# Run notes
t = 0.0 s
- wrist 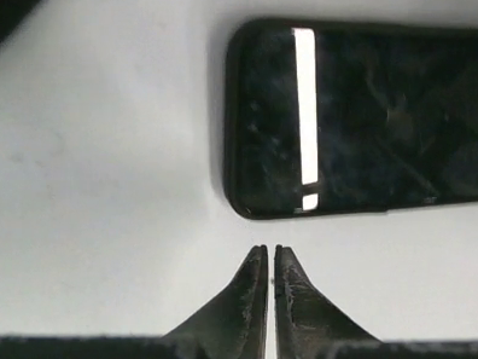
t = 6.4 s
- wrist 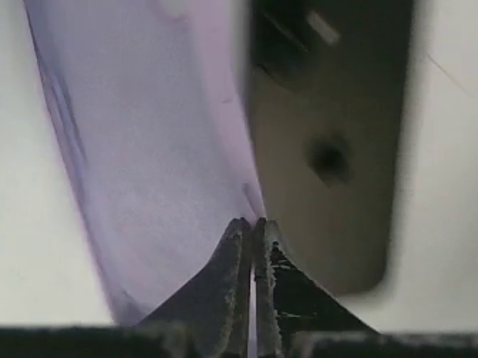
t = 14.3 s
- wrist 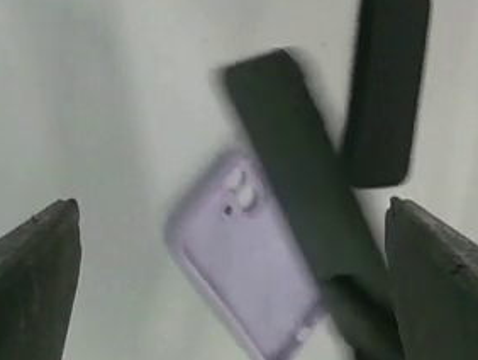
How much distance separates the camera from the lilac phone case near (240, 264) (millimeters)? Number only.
417

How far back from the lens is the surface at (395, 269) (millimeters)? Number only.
143

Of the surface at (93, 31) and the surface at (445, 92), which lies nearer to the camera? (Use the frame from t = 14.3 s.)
surface at (93, 31)

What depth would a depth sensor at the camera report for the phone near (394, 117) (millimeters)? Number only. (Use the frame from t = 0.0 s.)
185

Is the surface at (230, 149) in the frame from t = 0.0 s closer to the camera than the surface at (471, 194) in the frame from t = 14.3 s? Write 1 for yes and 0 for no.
1

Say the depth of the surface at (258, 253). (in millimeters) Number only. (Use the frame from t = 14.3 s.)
427

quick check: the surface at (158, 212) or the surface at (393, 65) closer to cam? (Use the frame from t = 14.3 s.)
surface at (158, 212)

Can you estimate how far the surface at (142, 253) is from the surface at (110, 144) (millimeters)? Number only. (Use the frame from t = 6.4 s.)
43

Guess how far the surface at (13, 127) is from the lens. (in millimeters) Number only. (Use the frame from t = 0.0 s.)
163

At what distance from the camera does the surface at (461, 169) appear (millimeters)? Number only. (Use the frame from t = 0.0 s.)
201

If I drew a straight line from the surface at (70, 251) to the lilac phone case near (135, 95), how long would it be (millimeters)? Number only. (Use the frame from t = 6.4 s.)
69

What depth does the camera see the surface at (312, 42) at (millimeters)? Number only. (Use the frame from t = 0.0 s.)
170

